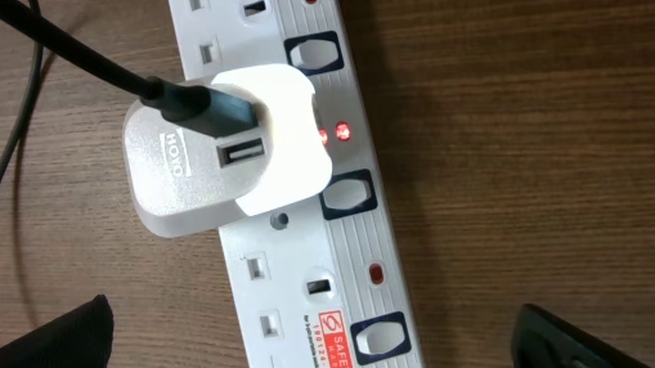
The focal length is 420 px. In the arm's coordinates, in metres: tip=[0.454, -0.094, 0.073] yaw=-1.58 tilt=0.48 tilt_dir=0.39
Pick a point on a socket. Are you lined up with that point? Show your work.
Socket: pixel (292, 264)
Spot straight below the gripper: (345, 268)
Error right in the picture: about -0.020 m
Error up in the picture: about 0.001 m
Picture right, in the arm's axes = (cos(yaw), sin(yaw)) = (cos(-1.58), sin(-1.58)) = (-0.009, -1.000)
Picture up, in the arm's axes = (-sin(yaw), cos(yaw)) = (1.000, -0.009)
Move = error right * picture right + error up * picture up = -0.020 * (-0.009, -1.000) + 0.001 * (1.000, -0.009) = (0.001, 0.020) m
Goal = tip + move = (0.454, -0.094) + (0.001, 0.020) = (0.455, -0.074) m
Distance to move = sqrt(0.001^2 + 0.020^2) = 0.02002 m
Lined up (within 0.02 m)? 0.02002 >= 0.02, so no
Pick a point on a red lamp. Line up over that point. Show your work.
Red lamp: pixel (345, 133)
Spot straight below the gripper: (345, 268)
Error right in the picture: about 0.000 m
Error up in the picture: about 0.050 m
Picture right, in the arm's axes = (cos(yaw), sin(yaw)) = (cos(-1.58), sin(-1.58)) = (-0.009, -1.000)
Picture up, in the arm's axes = (-sin(yaw), cos(yaw)) = (1.000, -0.009)
Move = error right * picture right + error up * picture up = 0.000 * (-0.009, -1.000) + 0.050 * (1.000, -0.009) = (0.050, 0.000) m
Goal = tip + move = (0.454, -0.094) + (0.050, 0.000) = (0.504, -0.094) m
Distance to move = sqrt(0.050^2 + 0.000^2) = 0.050 m
Lined up before moving (within 0.02 m)? 0.050 >= 0.02, so no
